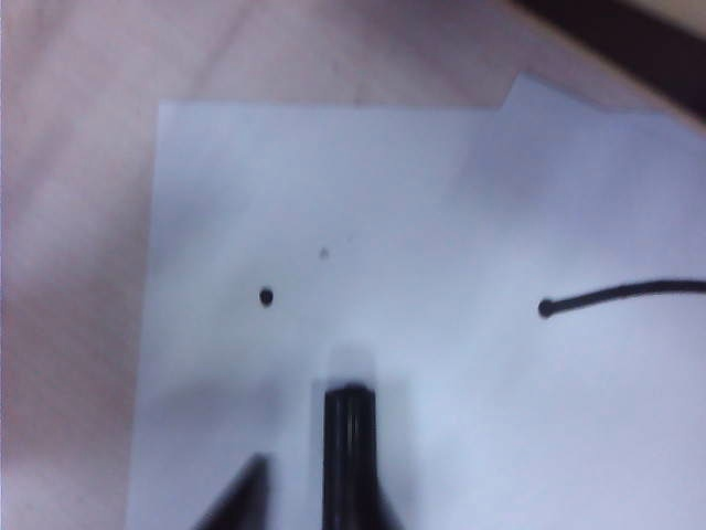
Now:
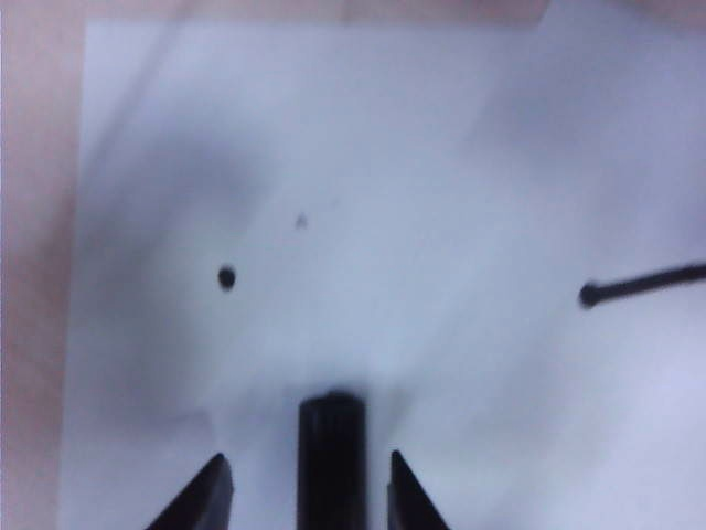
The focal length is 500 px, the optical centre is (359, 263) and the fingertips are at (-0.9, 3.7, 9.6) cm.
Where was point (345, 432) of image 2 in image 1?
[362, 413]
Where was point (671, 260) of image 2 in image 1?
[609, 280]
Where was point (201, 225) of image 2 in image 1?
[246, 256]
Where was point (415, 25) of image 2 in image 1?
[408, 109]
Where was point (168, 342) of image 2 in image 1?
[220, 347]
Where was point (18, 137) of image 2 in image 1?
[103, 189]
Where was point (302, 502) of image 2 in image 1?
[328, 476]
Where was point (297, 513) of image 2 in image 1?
[323, 485]
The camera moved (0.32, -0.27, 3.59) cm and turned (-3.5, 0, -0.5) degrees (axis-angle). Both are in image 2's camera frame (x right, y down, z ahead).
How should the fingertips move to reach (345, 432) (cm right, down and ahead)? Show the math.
In image 1: (362, 413)
Lens distortion: small
With the camera's turn undone = (362, 413) rotated by (3.5, 0, 0.5) degrees = (361, 380)
Disparity in y = 380 - 432 = -52 px
Pixels from centre = 380 - 263 = 117 px
Depth = (focal length × move down - pixels from centre × move ahead) / disparity = (500 × (-0.27) - 117 × 3.59) / (-52) = (-135 - 420.03) / (-52) = -555.03 / (-52) = 10.7 cm
Right of the camera = (x - centre x) × depth / focal length = (345 - 359) × 10.7 / 500 = -0.3 cm
Down from the camera = (y - centre y) × depth / focal length = (432 - 263) × 10.7 / 500 = 3.6 cm
Offset = (right, down, depth) - fingertips = (-0.3, 3.6, 10.7) - (-0.9, 3.7, 9.6) = (0.6, -0.1, 1.1) cm
Between the fingers? maybe
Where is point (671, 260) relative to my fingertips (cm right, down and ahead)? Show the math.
In image 1: (609, 280)
Lens distortion: small
With the camera's turn undone = (609, 280) rotated by (3.5, 0, 0.5) degrees = (609, 252)
Disparity in x = 609 - 671 = -62 px
Pixels from centre = 609 - 359 = 250 px
Depth = (focal length × move right - pixels from centre × move ahead) / disparity = (500 × 0.32 - 250 × 3.59) / (-62) = (160 - 897.5) / (-62) = -737.5 / (-62) = 11.9 cm
Right of the camera = (x - centre x) × depth / focal length = (671 - 359) × 11.9 / 500 = 7.4 cm
Down from the camera = (y - centre y) × depth / focal length = (260 - 263) × 11.9 / 500 = -0.1 cm
Offset = (right, down, depth) - fingertips = (7.4, -0.1, 11.9) - (-0.9, 3.7, 9.6) = (8.3, -3.8, 2.3) cm
Between the fingers? no
